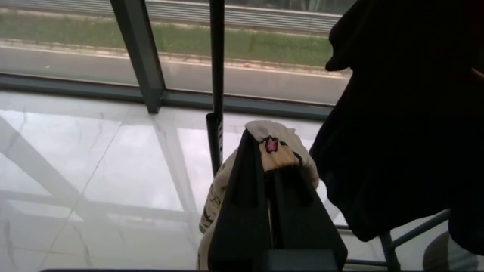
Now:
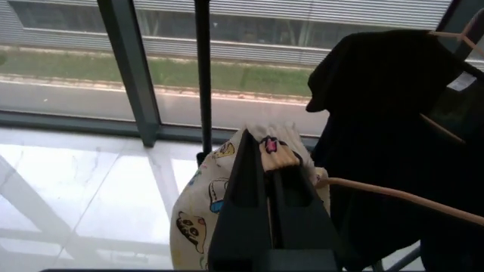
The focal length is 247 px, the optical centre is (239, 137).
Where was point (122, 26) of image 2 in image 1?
out of view
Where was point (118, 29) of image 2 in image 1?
out of view
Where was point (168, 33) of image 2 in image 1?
out of view
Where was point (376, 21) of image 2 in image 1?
out of view
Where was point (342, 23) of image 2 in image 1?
out of view
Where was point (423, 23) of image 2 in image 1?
out of view
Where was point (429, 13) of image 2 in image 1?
out of view
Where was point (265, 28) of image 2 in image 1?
out of view
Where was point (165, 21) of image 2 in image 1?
out of view
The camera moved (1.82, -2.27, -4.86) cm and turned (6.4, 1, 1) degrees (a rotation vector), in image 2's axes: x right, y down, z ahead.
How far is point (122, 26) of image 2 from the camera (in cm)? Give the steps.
Match in image 1: out of view, so can't triangulate
Estimated depth ~ 107.7 cm
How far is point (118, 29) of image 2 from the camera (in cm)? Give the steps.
Match in image 1: out of view, so can't triangulate
Estimated depth ~ 106.4 cm
